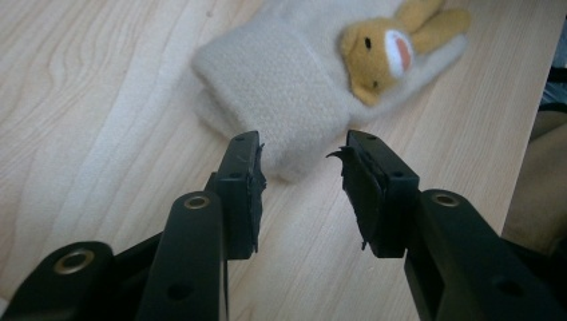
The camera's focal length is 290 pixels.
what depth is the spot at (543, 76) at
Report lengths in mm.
225 millimeters.

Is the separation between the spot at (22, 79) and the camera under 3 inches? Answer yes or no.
No.

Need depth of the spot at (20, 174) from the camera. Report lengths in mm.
139 millimeters.

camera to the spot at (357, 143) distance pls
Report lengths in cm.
9.8 centimeters.

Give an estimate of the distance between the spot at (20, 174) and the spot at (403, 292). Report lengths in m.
0.209 meters.

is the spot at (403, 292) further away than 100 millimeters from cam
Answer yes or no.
Yes.

